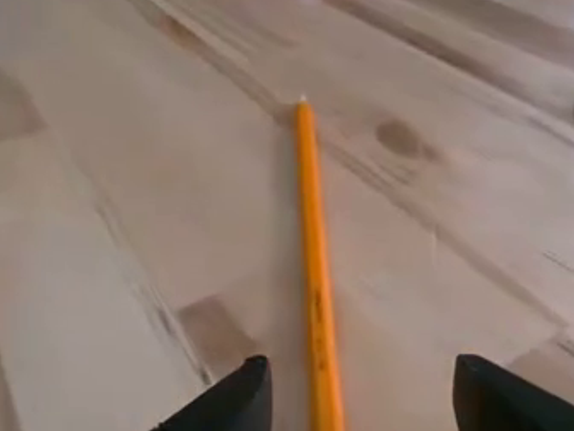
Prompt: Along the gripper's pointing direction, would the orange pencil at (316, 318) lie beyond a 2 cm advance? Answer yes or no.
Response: Yes

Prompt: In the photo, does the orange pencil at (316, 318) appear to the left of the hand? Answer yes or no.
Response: Yes

